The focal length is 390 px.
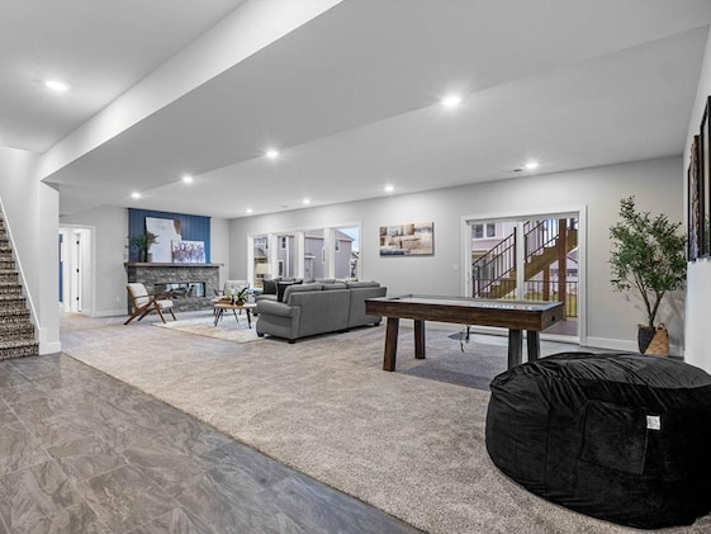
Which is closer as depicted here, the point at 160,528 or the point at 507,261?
the point at 160,528

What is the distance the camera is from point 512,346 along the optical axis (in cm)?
352

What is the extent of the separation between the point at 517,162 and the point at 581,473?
4566 mm

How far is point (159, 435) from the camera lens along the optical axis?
2485 millimetres

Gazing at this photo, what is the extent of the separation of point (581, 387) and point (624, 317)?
4437 mm

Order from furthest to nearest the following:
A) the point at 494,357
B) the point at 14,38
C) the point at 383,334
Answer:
the point at 383,334 > the point at 494,357 > the point at 14,38

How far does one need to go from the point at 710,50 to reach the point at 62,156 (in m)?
5.78

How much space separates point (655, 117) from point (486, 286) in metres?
3.71

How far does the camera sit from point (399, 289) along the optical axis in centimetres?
789

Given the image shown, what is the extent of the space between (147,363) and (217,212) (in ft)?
21.4

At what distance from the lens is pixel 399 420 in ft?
9.20

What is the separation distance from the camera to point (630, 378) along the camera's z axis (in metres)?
1.89

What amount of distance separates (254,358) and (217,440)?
7.16 feet

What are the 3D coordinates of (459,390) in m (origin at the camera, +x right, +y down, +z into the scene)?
(0.92, 1.09, 3.52)

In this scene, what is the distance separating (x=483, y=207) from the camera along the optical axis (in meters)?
6.82

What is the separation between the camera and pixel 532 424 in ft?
6.44

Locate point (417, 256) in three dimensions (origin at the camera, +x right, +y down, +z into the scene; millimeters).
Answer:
(1187, -195, 7631)

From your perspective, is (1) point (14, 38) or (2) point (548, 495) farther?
(1) point (14, 38)

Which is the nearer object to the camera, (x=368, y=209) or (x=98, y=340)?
(x=98, y=340)

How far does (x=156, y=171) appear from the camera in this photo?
181 inches

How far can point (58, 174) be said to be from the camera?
15.1ft

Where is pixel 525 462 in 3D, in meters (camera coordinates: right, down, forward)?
(0.83, 0.96, 1.97)

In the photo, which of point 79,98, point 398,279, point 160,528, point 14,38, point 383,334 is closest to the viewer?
point 160,528
